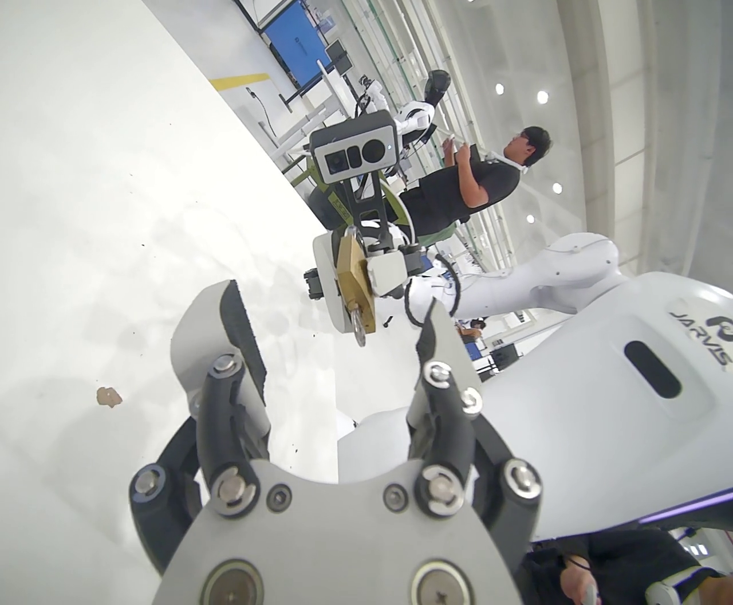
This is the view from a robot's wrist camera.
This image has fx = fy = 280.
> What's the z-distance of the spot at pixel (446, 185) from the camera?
181.5 centimetres
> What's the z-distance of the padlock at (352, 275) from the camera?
13.0 centimetres
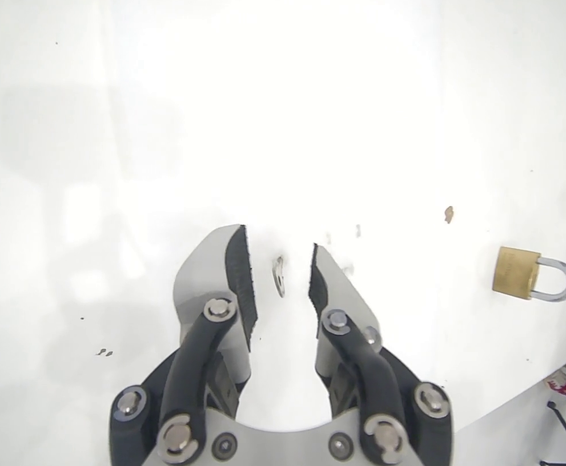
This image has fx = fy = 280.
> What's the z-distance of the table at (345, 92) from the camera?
17.0 centimetres
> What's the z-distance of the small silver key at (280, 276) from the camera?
16.6 centimetres
